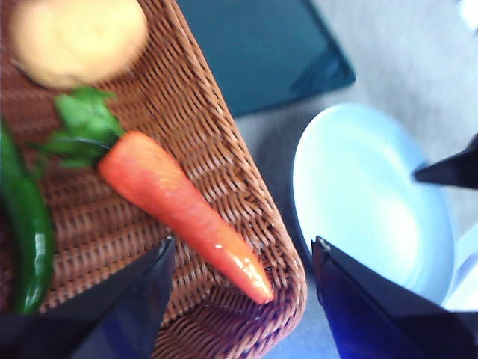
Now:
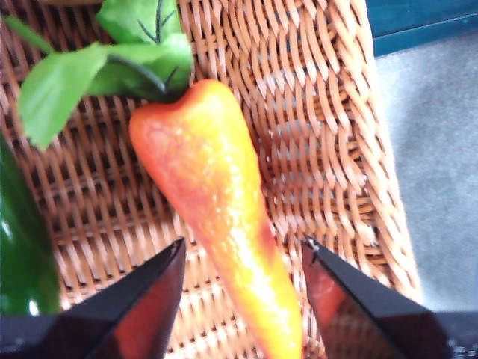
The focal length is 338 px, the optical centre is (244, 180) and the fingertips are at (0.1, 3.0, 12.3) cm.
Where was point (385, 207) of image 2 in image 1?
[248, 168]
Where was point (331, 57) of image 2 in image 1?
[202, 99]
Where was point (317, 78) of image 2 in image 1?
[197, 111]
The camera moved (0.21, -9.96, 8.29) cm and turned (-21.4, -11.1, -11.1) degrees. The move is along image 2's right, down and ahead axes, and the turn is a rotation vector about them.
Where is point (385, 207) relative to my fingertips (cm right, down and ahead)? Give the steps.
In image 1: (248, 168)
Lens distortion: small
With the camera's turn undone = (248, 168) rotated by (21.4, 11.1, 11.1) degrees = (334, 40)
Disparity in y = 40 − 207 = -167 px
Pixels from centre = 40 − 180 = -140 px
Depth = (focal length × move down − pixels from centre × move ahead) / disparity = (338 × (-9.96) − (-140) × 8.29) / (-167) = (-3366.48 − (-1160.6)) / (-167) = -2205.88 / (-167) = 13.2 cm
Right of the camera = (x − centre x) × depth / focal length = (385 − 244) × 13.2 / 338 = 5.5 cm
Down from the camera = (y − centre y) × depth / focal length = (207 − 180) × 13.2 / 338 = 1.1 cm
Offset = (right, down, depth) − fingertips = (5.5, 1.1, 13.2) − (0.1, 3.0, 12.3) = (5.4, -1.9, 0.9) cm
Between the fingers? no
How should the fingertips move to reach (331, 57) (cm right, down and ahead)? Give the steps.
In image 1: (202, 99)
Lens distortion: small
With the camera's turn undone = (202, 99) rotated by (21.4, 11.1, 11.1) degrees = (300, -56)
Disparity in y = -56 − 57 = -113 px
Pixels from centre = -56 − 180 = -236 px
Depth = (focal length × move down − pixels from centre × move ahead) / disparity = (338 × (-9.96) − (-236) × 8.29) / (-113) = (-3366.48 − (-1956.44)) / (-113) = -1410.04 / (-113) = 12.5 cm
Right of the camera = (x − centre x) × depth / focal length = (331 − 244) × 12.5 / 338 = 3.2 cm
Down from the camera = (y − centre y) × depth / focal length = (57 − 180) × 12.5 / 338 = -4.5 cm
Offset = (right, down, depth) − fingertips = (3.2, -4.5, 12.5) − (0.1, 3.0, 12.3) = (3.1, -7.5, 0.2) cm
Between the fingers? no
